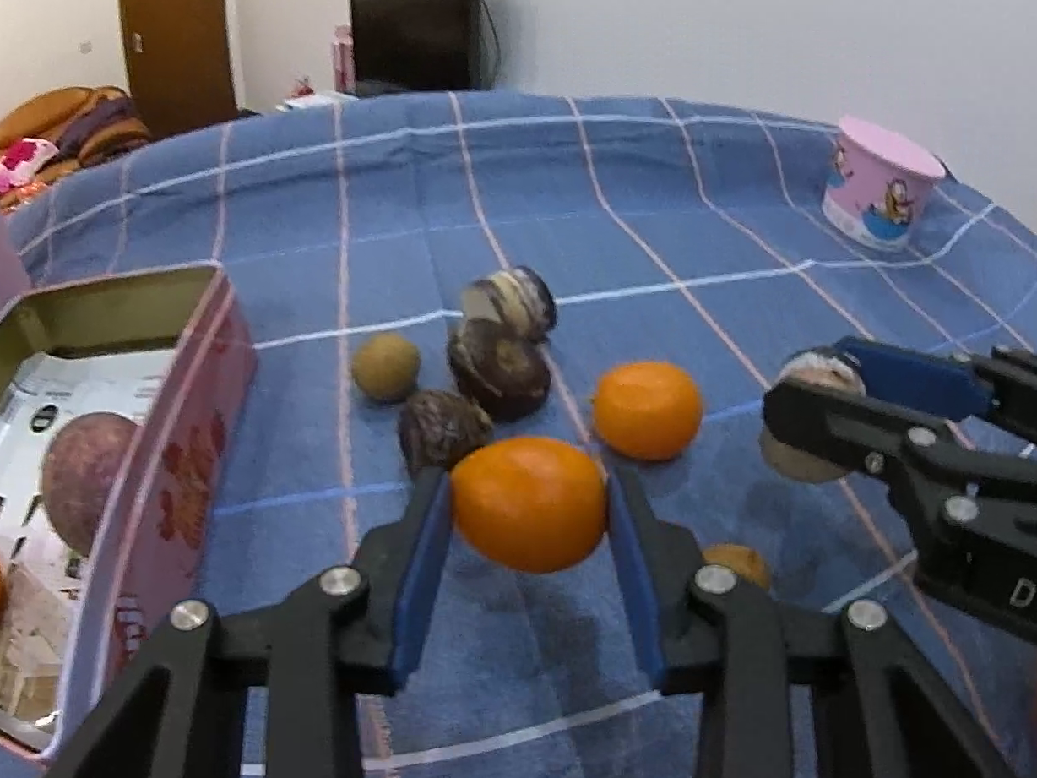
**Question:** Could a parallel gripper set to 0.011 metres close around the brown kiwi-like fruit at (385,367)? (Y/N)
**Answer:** N

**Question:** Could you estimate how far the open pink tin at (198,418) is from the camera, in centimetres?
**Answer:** 15.3 centimetres

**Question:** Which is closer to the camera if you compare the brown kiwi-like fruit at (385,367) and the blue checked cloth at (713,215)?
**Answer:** The brown kiwi-like fruit

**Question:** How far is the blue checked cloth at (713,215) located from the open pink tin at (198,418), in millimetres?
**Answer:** 348 millimetres

